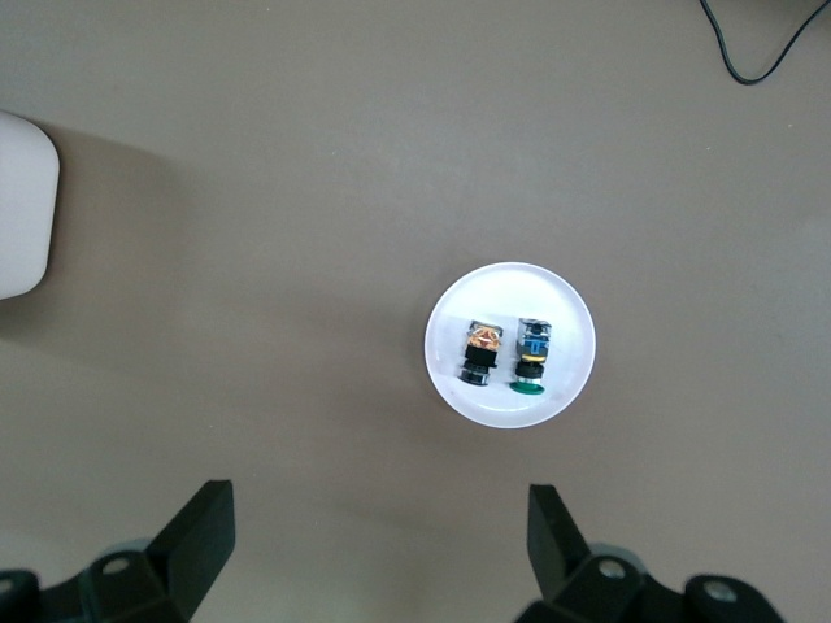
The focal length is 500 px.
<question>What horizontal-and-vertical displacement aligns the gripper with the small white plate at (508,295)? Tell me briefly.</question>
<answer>11.3 centimeters right and 3.4 centimeters up.</answer>
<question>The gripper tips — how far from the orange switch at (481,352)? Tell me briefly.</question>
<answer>Something like 38.3 centimeters.</answer>
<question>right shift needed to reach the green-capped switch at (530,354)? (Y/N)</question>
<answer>Y.</answer>
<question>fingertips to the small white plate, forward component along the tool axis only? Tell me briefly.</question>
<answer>39.8 centimeters more.</answer>
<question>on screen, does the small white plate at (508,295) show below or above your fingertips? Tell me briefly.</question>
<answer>The small white plate at (508,295) appears above the fingertips in the picture.</answer>
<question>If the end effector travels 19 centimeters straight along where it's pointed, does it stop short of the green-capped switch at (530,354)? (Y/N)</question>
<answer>Y.</answer>
